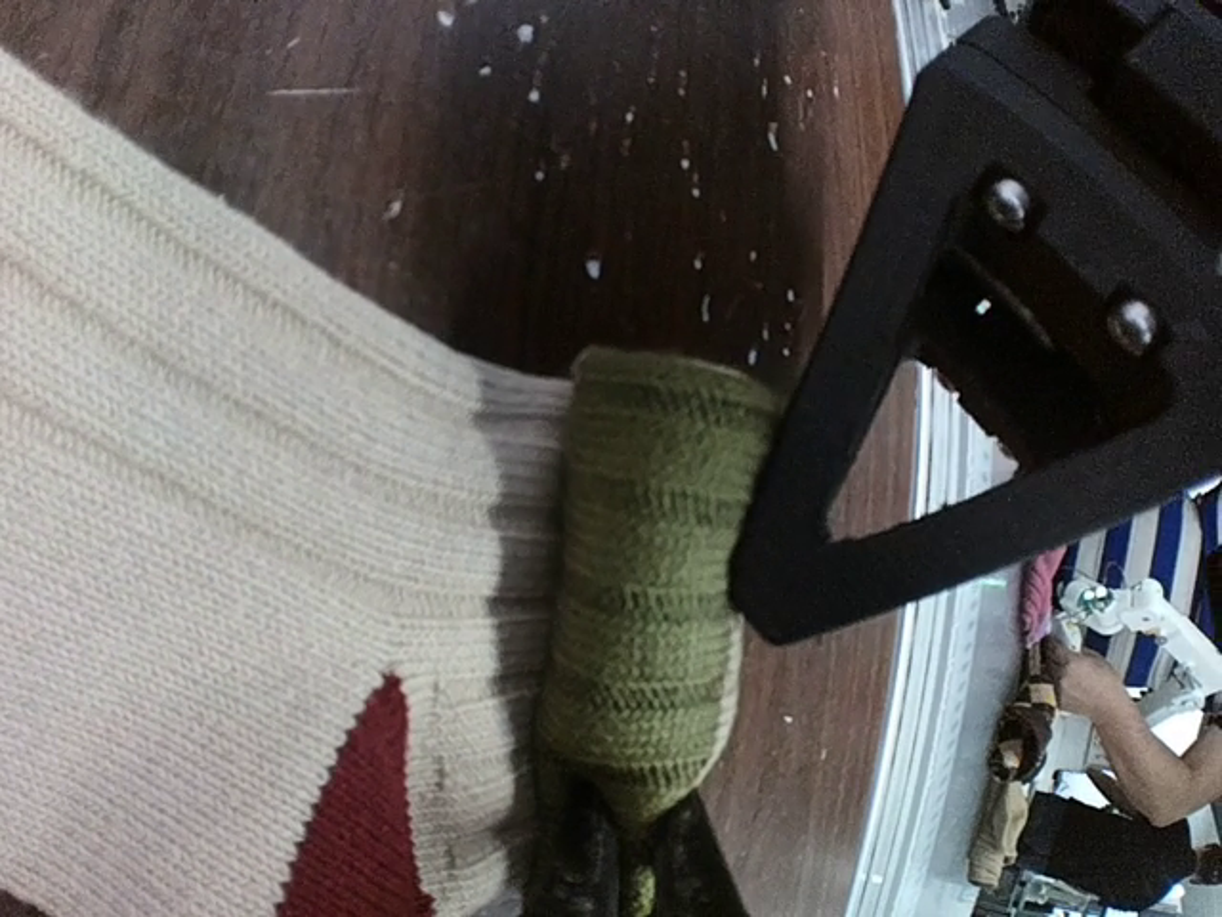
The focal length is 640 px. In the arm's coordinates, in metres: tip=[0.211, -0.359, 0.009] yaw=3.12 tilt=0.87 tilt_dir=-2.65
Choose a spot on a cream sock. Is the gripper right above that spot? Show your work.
Cream sock: at (277, 505)
Going straight down, the gripper lands at: (602, 795)
Offset right in the picture ≈ -0.049 m
Offset up in the picture ≈ 0.051 m
Picture right, in the arm's axes = (cos(yaw), sin(yaw)) = (cos(3.12), sin(3.12)) = (-1.000, 0.022)
Picture up, in the arm's axes = (-sin(yaw), cos(yaw)) = (-0.022, -1.000)
Move = offset right × picture right + offset up × picture up = -0.049 × (-1.000, 0.022) + 0.051 × (-0.022, -1.000) = (0.048, -0.052) m
Target = tip + move = (0.211, -0.359) + (0.048, -0.052) = (0.259, -0.411) m
Distance to move = √(0.048² + (-0.052)²) = 0.071 m
Lined up (within 0.02 m)? 0.071 ≥ 0.02, so no
